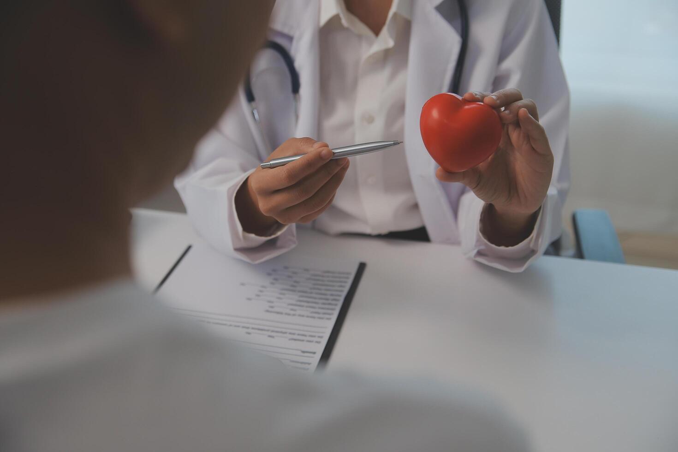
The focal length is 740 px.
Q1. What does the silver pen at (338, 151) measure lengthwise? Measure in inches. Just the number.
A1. 5.2

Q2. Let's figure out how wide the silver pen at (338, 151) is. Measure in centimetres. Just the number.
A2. 0.9

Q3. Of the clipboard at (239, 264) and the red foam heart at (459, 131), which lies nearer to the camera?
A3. red foam heart

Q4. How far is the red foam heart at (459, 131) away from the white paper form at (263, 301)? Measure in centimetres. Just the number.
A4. 29.4

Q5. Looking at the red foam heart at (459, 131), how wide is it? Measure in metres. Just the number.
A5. 0.077

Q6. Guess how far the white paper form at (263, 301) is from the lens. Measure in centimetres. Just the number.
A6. 81.9

